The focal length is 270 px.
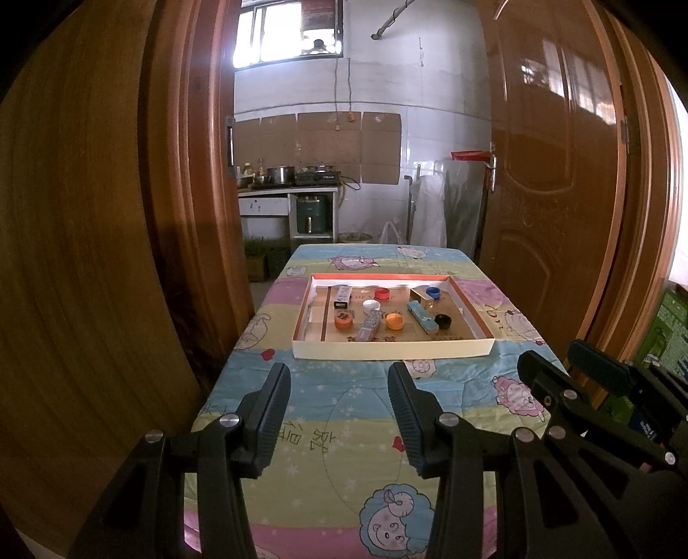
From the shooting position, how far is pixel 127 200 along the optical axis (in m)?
0.17

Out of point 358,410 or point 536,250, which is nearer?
point 358,410

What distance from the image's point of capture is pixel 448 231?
1818 millimetres

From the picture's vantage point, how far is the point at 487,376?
0.32m

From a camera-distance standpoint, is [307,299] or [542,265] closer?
[307,299]

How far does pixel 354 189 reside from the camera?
217.7 centimetres

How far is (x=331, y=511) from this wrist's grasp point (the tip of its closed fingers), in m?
0.16

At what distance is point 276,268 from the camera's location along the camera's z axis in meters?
2.12

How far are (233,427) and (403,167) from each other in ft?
7.91

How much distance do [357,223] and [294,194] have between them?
0.69m

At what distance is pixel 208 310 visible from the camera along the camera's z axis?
1.116ft

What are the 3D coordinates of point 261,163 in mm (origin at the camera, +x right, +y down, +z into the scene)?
(-720, -1243, 2091)

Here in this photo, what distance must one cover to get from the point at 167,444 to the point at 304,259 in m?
0.69

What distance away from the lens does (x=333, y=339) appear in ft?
1.34

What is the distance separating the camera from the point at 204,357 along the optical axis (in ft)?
1.08

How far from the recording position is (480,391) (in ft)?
0.99

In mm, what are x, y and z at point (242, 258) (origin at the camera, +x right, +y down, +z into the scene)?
(-169, -72, 427)

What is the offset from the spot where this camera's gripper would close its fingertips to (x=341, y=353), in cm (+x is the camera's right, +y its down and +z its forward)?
(0.1, 3.9, 23.0)

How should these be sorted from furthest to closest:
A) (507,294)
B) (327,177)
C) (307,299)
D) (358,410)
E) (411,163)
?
1. (411,163)
2. (327,177)
3. (507,294)
4. (307,299)
5. (358,410)

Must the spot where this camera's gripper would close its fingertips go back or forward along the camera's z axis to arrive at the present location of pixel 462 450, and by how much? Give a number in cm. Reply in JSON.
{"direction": "back", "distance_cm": 7.0}

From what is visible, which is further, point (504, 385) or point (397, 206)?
point (397, 206)

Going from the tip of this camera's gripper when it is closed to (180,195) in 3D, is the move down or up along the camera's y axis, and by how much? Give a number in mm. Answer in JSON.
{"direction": "up", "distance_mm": 161}

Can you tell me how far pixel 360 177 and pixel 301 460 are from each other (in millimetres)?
2274

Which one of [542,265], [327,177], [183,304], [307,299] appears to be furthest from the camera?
[327,177]

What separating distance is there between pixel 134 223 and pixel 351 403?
30.8cm

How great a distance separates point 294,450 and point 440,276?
45.3 centimetres

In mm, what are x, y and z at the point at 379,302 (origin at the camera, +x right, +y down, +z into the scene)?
(68, 4, 470)
